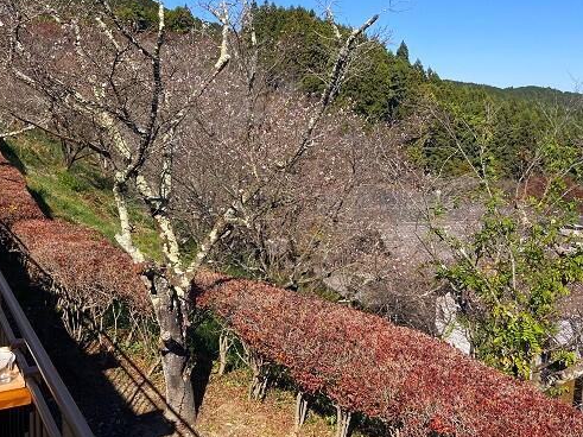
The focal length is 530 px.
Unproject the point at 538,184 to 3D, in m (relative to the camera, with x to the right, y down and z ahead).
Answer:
(5.25, -0.73, 11.45)

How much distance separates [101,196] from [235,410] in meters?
11.0

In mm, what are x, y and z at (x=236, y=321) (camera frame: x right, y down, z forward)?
(-642, 1199, 6361)

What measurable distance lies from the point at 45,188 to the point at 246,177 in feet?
23.0

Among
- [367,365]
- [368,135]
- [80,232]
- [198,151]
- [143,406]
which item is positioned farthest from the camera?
[368,135]

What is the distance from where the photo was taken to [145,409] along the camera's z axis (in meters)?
6.21

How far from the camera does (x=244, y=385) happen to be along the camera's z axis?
7.08m

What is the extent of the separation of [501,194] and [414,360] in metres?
2.75

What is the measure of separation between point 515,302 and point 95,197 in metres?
12.3

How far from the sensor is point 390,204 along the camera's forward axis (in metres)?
12.5

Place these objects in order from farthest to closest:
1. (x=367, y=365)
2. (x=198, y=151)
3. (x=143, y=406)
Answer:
(x=198, y=151) → (x=143, y=406) → (x=367, y=365)

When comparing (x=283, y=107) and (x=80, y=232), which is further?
(x=283, y=107)

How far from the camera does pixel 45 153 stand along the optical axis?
1762cm

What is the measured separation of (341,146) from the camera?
11957mm

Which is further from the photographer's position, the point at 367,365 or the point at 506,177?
the point at 506,177

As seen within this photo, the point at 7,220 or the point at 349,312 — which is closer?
the point at 349,312

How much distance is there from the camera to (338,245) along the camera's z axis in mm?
9934

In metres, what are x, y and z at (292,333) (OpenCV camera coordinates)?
(0.01, 1.22, 5.83)

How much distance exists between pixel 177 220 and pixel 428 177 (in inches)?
208

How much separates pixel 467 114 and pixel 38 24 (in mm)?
13749

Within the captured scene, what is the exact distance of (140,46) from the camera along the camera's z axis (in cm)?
415

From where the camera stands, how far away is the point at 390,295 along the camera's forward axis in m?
10.6

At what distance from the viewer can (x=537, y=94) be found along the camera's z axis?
11.6 metres
